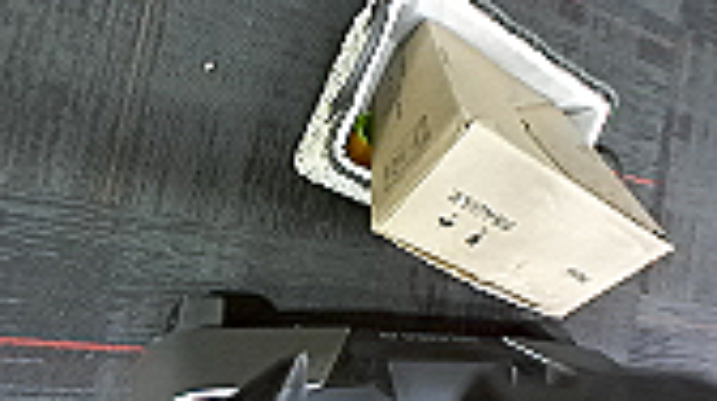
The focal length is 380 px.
**Question:** How far away does point x=155, y=300 sit from the point where this was shot? Tell me briefly.
**Answer:** Relative to the camera, point x=155, y=300 sits at a depth of 544 mm.

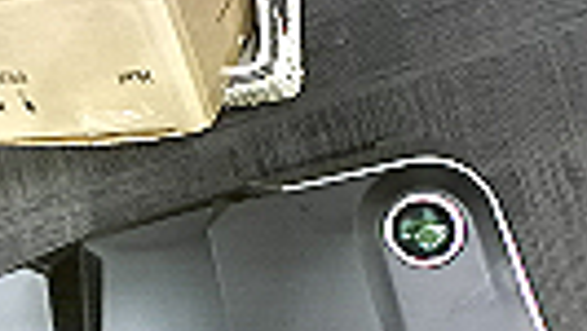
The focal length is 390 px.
**Question:** How far away does point x=408, y=302 sit from the point where this was shot? Tell me briefly.
**Answer:** Relative to the camera, point x=408, y=302 sits at a depth of 297 mm.

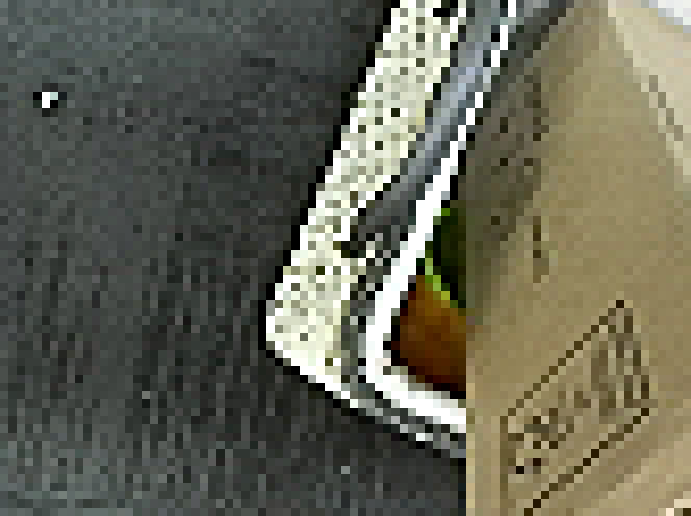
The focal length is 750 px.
**Question:** How far away does point x=129, y=37 sit from the point where this was shot? Tell me briefly.
**Answer:** Relative to the camera, point x=129, y=37 sits at a depth of 466 mm.

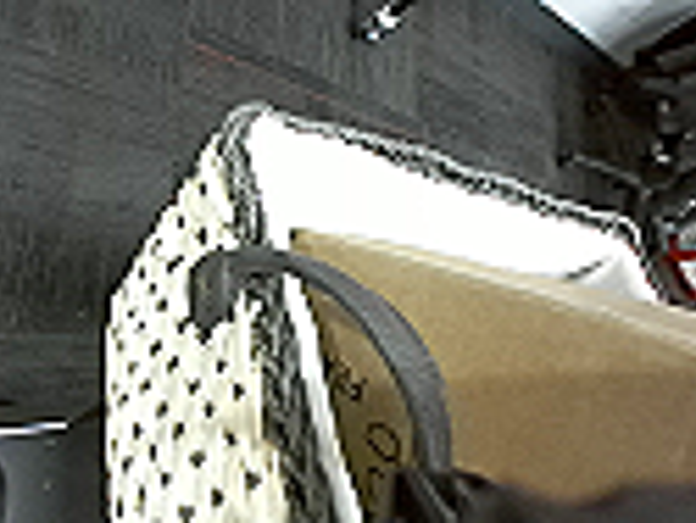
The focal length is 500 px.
**Question:** How far away does point x=609, y=136 sit from the point where this was shot? Tell me briefly.
**Answer:** Relative to the camera, point x=609, y=136 sits at a depth of 2036 mm.

